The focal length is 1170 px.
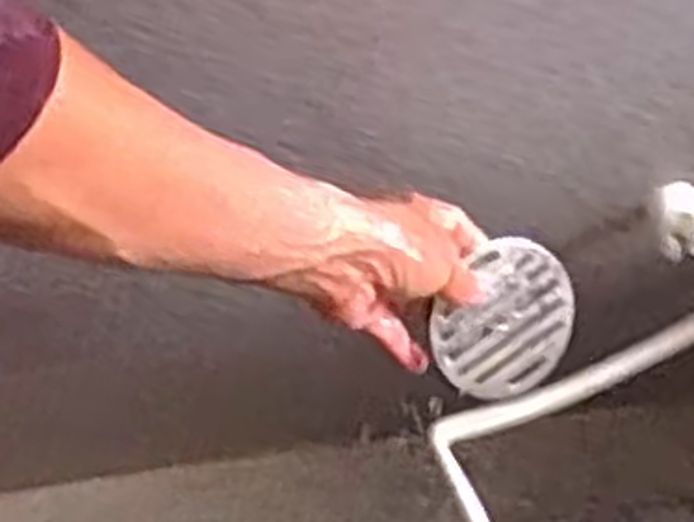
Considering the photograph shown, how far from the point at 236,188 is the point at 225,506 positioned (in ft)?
2.396

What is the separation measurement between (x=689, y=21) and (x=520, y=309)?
0.561ft

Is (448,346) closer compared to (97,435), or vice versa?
(448,346)

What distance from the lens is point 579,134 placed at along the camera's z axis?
68.6 centimetres

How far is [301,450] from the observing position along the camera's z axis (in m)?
1.163

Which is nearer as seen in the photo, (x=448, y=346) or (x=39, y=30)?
(x=39, y=30)

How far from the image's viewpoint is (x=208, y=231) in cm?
48.3

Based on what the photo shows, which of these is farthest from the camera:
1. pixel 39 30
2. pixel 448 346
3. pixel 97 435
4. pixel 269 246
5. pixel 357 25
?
pixel 97 435

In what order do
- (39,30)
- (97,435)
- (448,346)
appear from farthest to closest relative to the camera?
(97,435) > (448,346) > (39,30)

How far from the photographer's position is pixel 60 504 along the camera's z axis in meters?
1.162

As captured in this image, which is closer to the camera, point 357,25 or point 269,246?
point 269,246

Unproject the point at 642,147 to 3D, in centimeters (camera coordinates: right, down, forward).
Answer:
(17.9, -6.8, 72.0)

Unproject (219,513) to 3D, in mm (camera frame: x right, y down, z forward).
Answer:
(-128, 253, 1162)

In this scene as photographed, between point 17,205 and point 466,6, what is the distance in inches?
9.92

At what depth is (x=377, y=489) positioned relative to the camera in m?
1.147

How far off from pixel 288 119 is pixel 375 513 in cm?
61.9

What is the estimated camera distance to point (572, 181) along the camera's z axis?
28.70 inches

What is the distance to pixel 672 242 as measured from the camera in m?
0.777

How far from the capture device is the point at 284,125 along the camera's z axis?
619 mm

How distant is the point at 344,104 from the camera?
24.30 inches

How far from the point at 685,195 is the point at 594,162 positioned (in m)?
0.083

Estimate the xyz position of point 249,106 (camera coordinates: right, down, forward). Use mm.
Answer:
(-50, -78, 602)

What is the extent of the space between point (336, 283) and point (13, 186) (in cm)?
17.8
